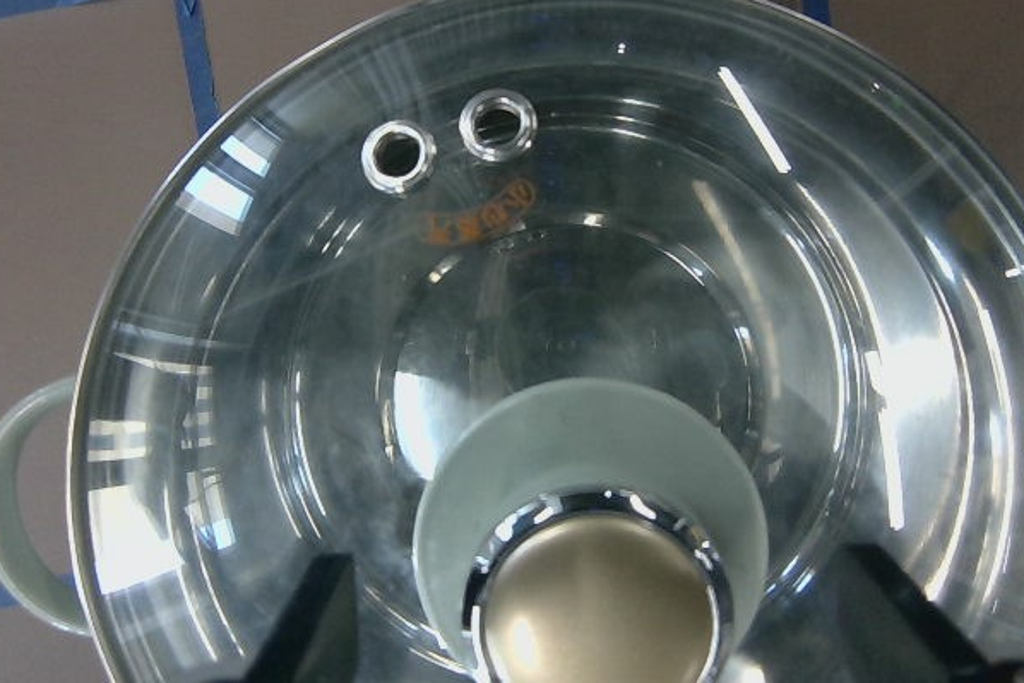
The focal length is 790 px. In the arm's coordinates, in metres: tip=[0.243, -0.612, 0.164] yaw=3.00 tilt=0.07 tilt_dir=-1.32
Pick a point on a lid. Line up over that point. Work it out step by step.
Lid: pixel (651, 182)
Where the gripper would land: (591, 564)
Error right in the picture ≈ 0.025 m
Error up in the picture ≈ 0.084 m
Picture right, in the arm's axes = (cos(yaw), sin(yaw)) = (cos(3.00), sin(3.00)) = (-0.990, 0.141)
Picture up, in the arm's axes = (-sin(yaw), cos(yaw)) = (-0.141, -0.990)
Move = error right · picture right + error up · picture up = 0.025 · (-0.990, 0.141) + 0.084 · (-0.141, -0.990) = (-0.037, -0.080) m
New position = tip + move = (0.243, -0.612) + (-0.037, -0.080) = (0.206, -0.692) m
Length of the move = √((-0.037)² + (-0.080)²) = 0.088 m
Lined up to begin with (within 0.02 m)? 0.088 ≥ 0.02, so no
